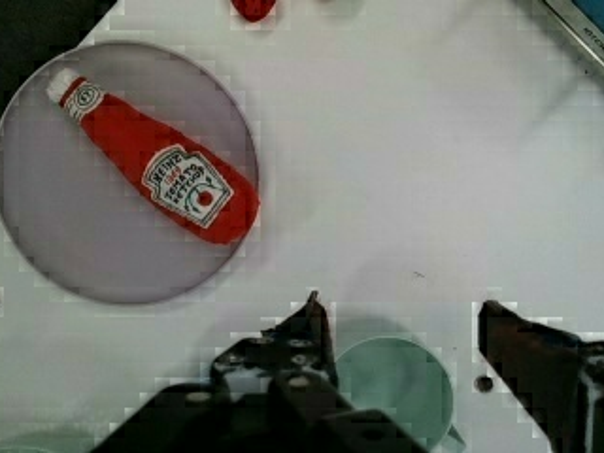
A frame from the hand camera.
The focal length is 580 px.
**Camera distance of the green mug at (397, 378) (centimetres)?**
Roughly 57.2 cm.

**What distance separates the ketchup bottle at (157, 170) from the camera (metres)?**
Maybe 0.522 m.

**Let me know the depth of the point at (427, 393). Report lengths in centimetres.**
Looks like 56.3 cm.

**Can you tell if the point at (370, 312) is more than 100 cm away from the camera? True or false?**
False

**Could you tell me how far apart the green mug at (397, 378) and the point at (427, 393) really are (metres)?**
The distance is about 0.031 m.

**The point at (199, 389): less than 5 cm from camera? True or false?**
False

